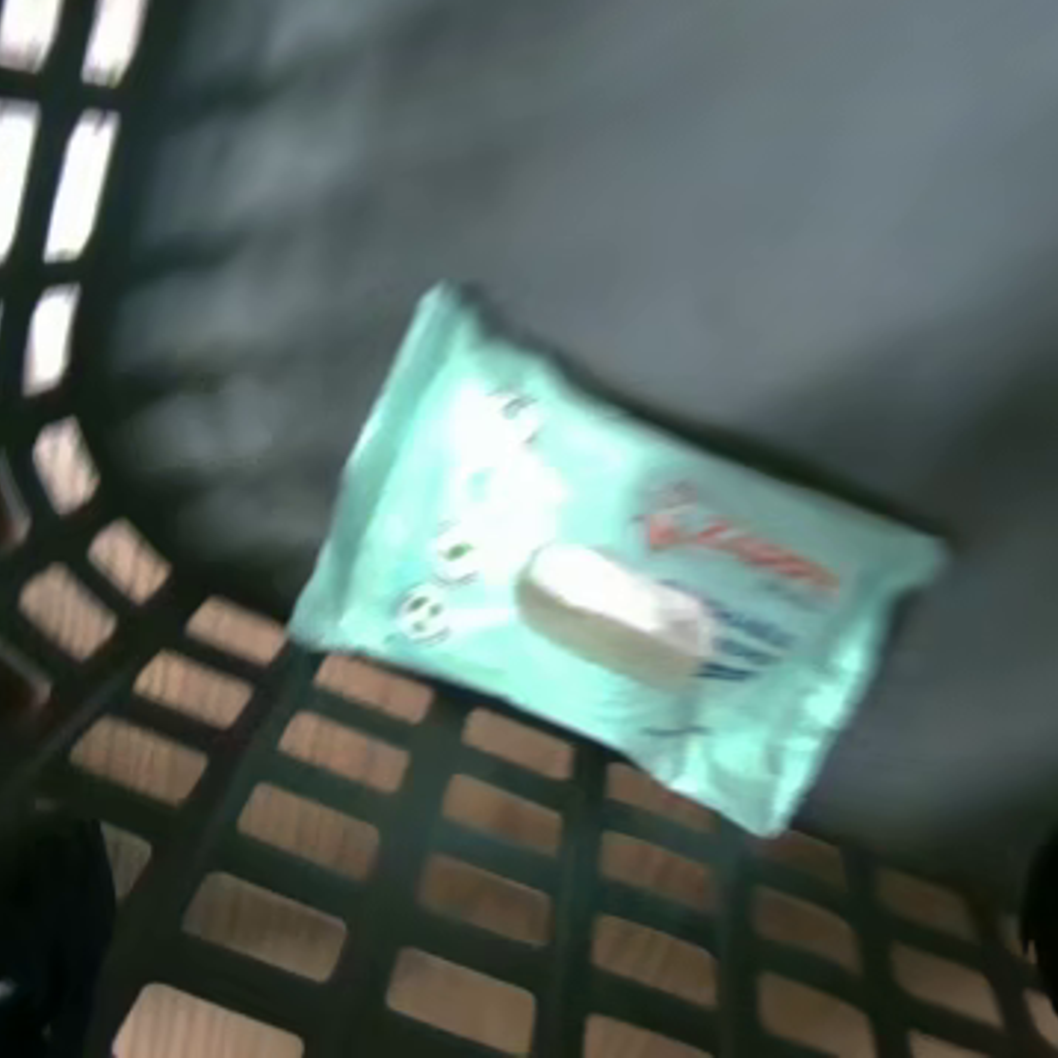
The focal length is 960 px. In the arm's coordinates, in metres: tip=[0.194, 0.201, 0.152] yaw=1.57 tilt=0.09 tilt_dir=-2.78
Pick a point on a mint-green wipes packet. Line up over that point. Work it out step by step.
Mint-green wipes packet: pixel (616, 589)
Going straight down, the gripper lands at: (577, 478)
Gap right in the picture: about 0.009 m
Gap up in the picture: about -0.022 m
Picture right, in the arm's axes = (cos(yaw), sin(yaw)) = (cos(1.57), sin(1.57)) = (0.001, 1.000)
Picture up, in the arm's axes = (-sin(yaw), cos(yaw)) = (-1.000, 0.001)
Move = gap right * picture right + gap up * picture up = 0.009 * (0.001, 1.000) + (-0.022) * (-1.000, 0.001) = (0.022, 0.009) m
Goal = tip + move = (0.194, 0.201) + (0.022, 0.009) = (0.216, 0.210) m
Length of the move = sqrt(0.022^2 + 0.009^2) = 0.024 m
Lined up before the move (within 0.02 m)? 0.024 >= 0.02, so no
